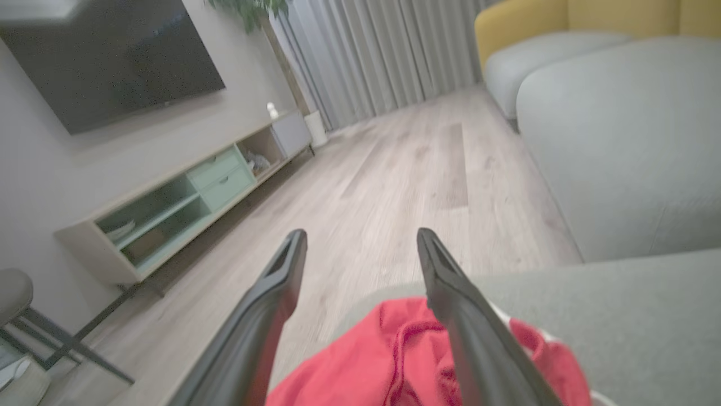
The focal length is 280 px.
What is the depth value of the pale wood floor at 395,168? In centimetres, please. No need to be exact. Say it as you would aloud. -> One hundred seventy-five centimetres.
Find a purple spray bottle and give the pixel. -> Not in this picture.
